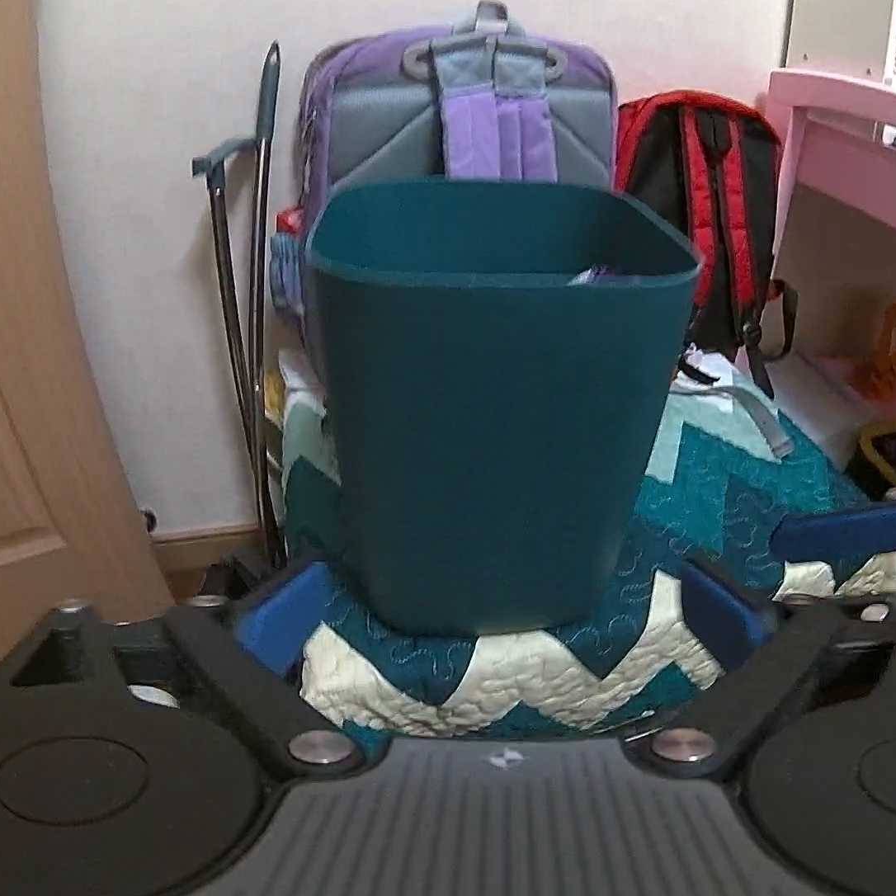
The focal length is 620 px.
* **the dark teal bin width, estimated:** 19.0 centimetres.
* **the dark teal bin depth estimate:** 31.4 centimetres.
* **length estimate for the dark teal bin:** 34.3 centimetres.
